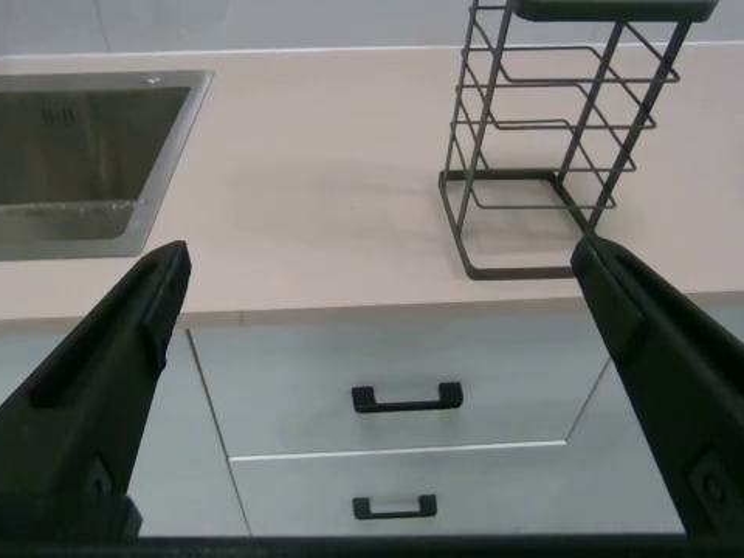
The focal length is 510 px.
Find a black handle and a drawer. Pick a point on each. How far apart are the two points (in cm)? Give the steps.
Black handle: at (361, 394), depth ~ 44.4 cm
Drawer: at (282, 372), depth ~ 41.4 cm
Offset across the image ~ 6.9 cm
Depth offset = 44.4 - 41.4 = 3.0 cm
Total distance = sqrt(offset across the image**2 + depth offset**2) = sqrt(6.9**2 + 3.0**2) = 7.5 cm
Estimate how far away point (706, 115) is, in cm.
65.3
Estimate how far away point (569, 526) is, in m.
0.696
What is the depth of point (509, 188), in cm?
49.1
